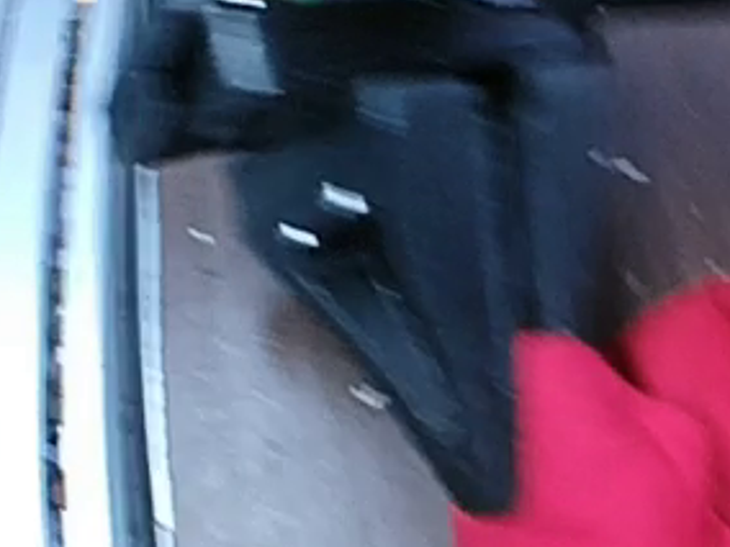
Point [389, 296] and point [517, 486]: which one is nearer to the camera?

point [517, 486]

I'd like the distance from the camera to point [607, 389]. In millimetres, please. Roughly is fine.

146 millimeters

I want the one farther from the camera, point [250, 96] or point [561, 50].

point [561, 50]

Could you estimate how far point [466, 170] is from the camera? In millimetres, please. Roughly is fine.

137 millimeters

